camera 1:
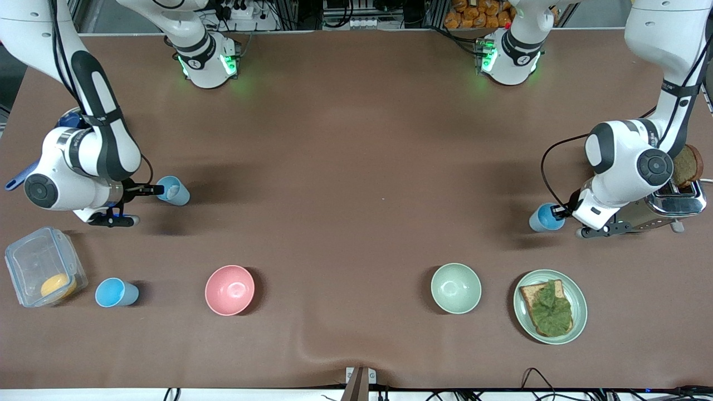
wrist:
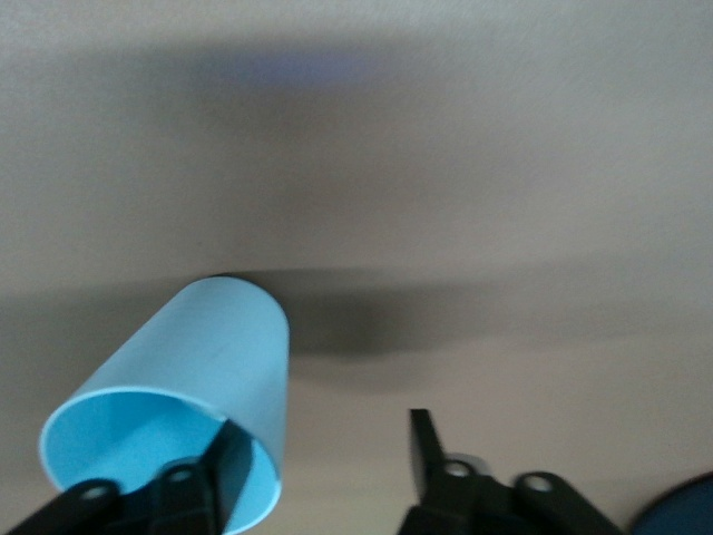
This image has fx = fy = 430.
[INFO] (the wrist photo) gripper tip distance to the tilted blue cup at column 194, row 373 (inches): 2.3
